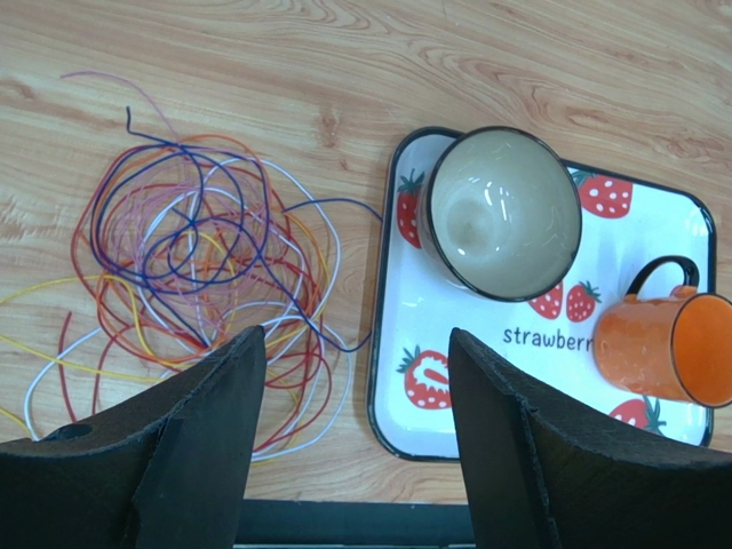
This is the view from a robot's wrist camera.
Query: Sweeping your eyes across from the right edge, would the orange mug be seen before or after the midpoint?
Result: before
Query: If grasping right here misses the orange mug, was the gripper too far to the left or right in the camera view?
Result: left
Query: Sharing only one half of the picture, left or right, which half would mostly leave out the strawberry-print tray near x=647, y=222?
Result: left
